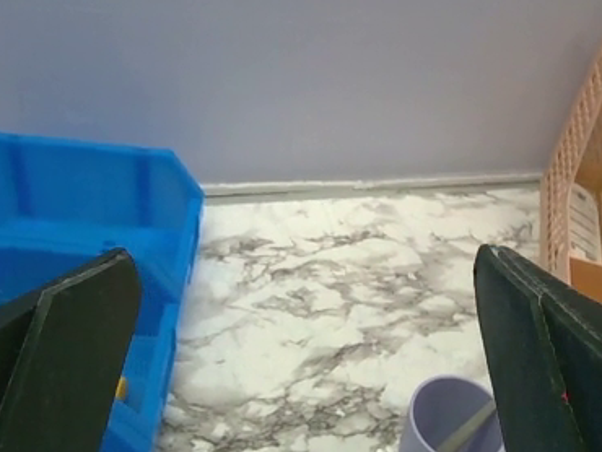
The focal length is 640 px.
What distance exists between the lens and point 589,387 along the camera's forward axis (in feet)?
0.276

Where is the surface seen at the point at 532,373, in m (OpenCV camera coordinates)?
(0.040, 0.025, 0.108)

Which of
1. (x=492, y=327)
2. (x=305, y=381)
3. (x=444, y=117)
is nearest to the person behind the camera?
(x=492, y=327)

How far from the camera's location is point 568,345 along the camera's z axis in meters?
0.092

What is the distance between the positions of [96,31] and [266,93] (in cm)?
20.1

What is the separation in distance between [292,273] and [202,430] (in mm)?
211

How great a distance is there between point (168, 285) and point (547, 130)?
1.940ft

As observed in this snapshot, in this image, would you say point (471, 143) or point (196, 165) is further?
point (471, 143)

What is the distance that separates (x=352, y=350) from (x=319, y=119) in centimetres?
29.6

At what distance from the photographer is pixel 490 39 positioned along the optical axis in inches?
30.13

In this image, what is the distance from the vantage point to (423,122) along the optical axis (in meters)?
0.837

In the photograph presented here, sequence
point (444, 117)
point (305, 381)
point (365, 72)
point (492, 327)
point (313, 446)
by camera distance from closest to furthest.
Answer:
point (492, 327)
point (313, 446)
point (305, 381)
point (365, 72)
point (444, 117)

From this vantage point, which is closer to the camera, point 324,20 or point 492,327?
point 492,327

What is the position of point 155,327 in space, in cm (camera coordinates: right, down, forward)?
(-14.0, 9.7, 63.3)

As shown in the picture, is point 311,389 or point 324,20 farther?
point 324,20

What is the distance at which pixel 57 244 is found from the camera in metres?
0.582

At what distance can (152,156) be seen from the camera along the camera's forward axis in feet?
2.264

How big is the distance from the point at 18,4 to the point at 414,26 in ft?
1.393

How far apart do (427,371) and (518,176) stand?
395 millimetres

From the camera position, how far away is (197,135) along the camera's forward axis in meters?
0.781

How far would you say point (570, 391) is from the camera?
0.301ft

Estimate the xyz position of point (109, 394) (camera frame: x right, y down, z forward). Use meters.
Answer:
(-0.039, 0.034, 0.135)

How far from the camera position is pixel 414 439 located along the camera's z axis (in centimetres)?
48.6
